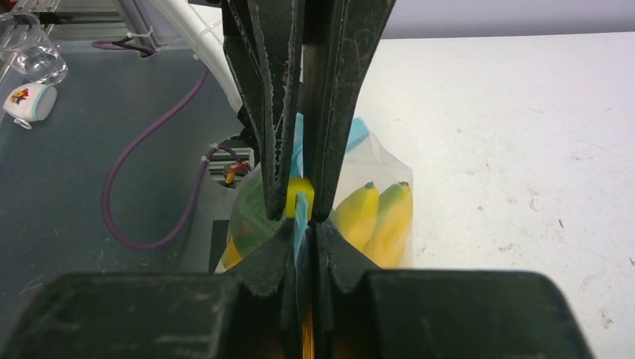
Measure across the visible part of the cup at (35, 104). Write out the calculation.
Physical span: about 6.4 cm
Edges: (18, 87), (46, 116)
Span in pixels = sqrt((46 - 18)^2 + (116 - 87)^2) = 40 px
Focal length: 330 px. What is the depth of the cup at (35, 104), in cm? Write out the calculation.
Distance from the camera = focal length * physical span / span in pixels = 330 * 6.4 / 40 = 52.8 cm
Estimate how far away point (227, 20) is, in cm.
12.3
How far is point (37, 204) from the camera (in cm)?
46.3
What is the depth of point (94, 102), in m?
0.556
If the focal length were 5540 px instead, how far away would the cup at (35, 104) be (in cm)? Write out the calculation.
Distance from the camera = focal length * physical span / span in pixels = 5540 * 6.4 / 40 = 886.4 cm
